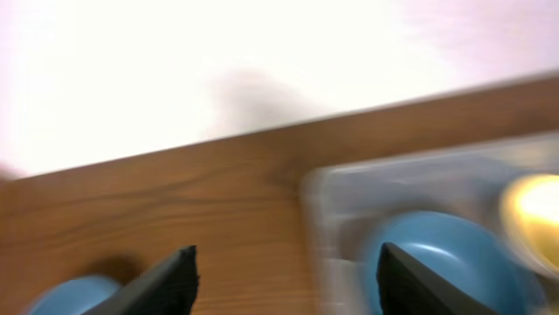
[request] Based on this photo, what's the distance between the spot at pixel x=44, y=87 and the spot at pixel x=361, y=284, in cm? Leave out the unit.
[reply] 52.2
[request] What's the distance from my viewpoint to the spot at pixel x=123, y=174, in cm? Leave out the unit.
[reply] 54.4
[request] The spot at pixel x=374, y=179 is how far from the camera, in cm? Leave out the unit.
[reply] 45.7
